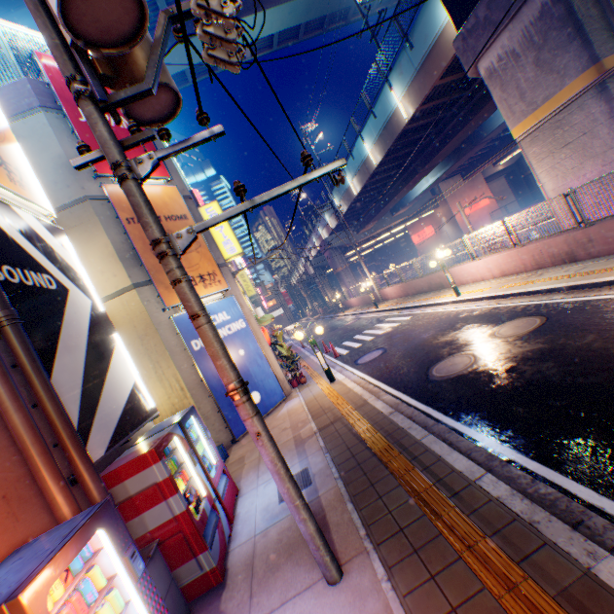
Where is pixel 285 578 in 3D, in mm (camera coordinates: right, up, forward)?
(-261, -3321, 3812)

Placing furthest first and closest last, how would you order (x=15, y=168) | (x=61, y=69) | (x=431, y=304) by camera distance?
(x=431, y=304) → (x=15, y=168) → (x=61, y=69)

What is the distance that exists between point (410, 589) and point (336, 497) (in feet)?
6.34

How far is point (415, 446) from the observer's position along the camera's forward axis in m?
5.05

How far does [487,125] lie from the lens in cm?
2293

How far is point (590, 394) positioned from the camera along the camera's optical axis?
4.55 m

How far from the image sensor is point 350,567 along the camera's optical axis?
3508 mm

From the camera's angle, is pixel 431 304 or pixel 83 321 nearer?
pixel 83 321

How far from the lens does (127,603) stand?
109 inches

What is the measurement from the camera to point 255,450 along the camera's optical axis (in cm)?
841

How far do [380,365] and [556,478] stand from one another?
7.25m

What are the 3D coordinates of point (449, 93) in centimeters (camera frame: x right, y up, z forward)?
(769, 1154, 1688)

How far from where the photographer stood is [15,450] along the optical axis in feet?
11.0

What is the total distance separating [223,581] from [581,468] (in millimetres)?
4734

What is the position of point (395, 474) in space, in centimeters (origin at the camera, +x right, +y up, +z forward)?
(131, -248, 462)

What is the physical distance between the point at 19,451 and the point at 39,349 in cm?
131

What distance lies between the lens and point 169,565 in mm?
4176

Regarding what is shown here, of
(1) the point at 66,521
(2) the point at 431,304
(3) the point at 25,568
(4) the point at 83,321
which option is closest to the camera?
(3) the point at 25,568

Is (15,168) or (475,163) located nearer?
(15,168)

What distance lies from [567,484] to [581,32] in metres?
12.0

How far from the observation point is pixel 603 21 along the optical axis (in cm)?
878

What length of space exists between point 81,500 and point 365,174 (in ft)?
82.7

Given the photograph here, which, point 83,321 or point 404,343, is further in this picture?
point 404,343
